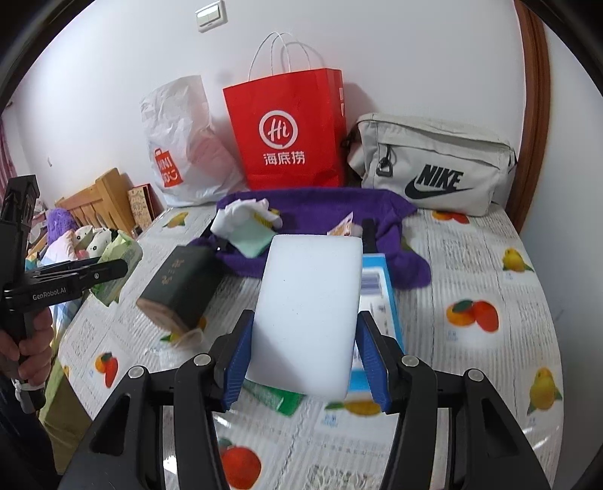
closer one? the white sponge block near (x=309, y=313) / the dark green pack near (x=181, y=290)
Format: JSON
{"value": "white sponge block"}
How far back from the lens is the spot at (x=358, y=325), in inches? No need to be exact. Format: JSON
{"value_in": 4}
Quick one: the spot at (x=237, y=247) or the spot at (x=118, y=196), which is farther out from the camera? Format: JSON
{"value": "spot at (x=118, y=196)"}
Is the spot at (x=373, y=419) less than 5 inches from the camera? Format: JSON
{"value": false}
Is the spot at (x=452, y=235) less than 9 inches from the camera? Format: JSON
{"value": false}
